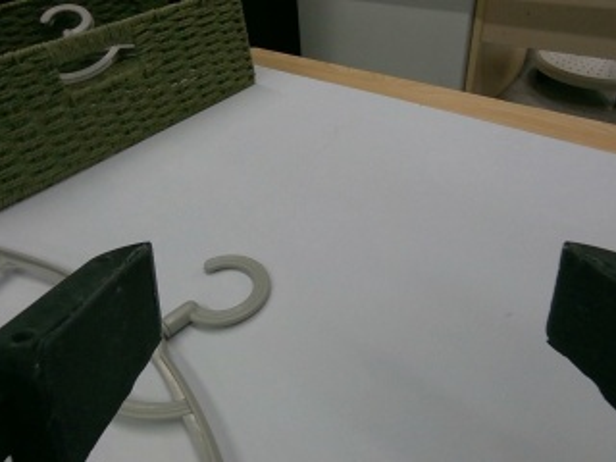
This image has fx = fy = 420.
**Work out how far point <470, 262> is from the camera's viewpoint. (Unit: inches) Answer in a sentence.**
Point <470, 262> appears at a camera distance of 11.3 in.

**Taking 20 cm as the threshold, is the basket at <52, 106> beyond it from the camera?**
yep

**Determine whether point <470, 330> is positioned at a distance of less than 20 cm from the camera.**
nope

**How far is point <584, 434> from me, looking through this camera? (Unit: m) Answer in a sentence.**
Measured from the camera, point <584, 434> is 0.198 m away.

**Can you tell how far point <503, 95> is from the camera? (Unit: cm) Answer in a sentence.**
Point <503, 95> sits 169.6 cm from the camera.

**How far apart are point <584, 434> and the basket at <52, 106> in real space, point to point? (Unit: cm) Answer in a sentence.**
Between point <584, 434> and the basket at <52, 106>, the distance is 47.6 cm.

